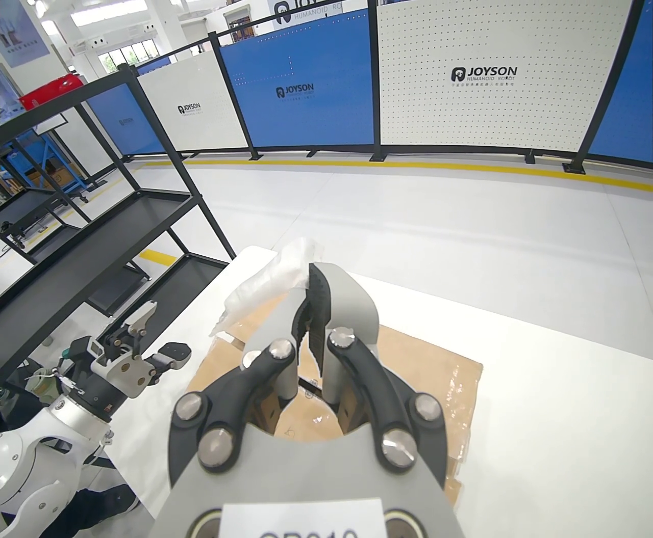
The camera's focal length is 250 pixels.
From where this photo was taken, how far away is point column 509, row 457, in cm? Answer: Roughly 33.3 cm
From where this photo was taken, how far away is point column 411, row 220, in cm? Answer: Roughly 152.2 cm
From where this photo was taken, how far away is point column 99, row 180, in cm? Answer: Roughly 320.3 cm
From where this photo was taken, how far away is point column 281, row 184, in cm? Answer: Roughly 211.5 cm
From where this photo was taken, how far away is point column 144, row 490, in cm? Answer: Roughly 38.4 cm
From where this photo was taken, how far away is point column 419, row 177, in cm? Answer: Roughly 184.1 cm
